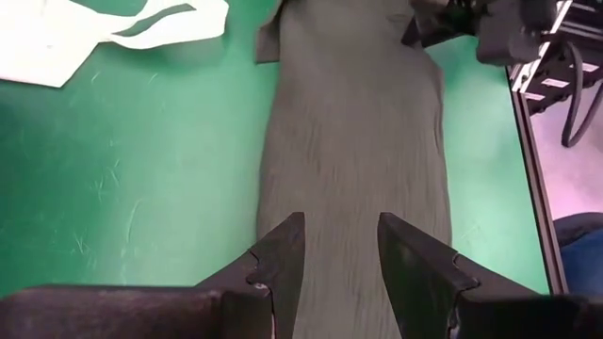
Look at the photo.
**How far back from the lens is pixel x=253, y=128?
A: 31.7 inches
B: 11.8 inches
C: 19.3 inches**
B

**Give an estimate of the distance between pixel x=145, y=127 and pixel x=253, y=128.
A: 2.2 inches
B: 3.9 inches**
B

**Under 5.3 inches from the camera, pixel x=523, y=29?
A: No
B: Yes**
A

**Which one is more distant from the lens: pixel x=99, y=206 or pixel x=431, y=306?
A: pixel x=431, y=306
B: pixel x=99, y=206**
B

